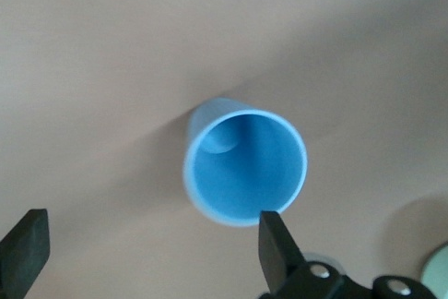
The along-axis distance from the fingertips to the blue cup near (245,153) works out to 160 mm.
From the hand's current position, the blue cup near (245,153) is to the right.
